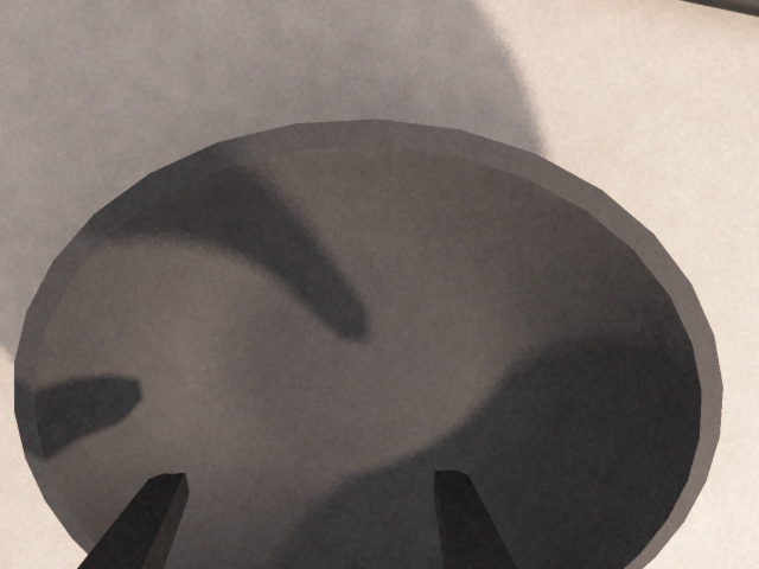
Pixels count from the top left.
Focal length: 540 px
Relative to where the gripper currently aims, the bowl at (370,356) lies 10 mm to the right and 12 mm up.
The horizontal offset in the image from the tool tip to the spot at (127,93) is 29 mm to the left.
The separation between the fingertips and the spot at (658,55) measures 90 mm.
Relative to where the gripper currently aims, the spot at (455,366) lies 27 mm to the right and 10 mm up.
